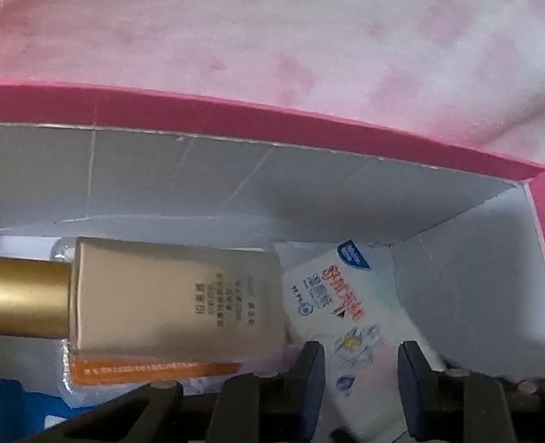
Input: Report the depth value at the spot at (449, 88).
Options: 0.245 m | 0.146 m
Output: 0.146 m
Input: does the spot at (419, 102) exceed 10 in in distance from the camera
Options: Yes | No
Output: No
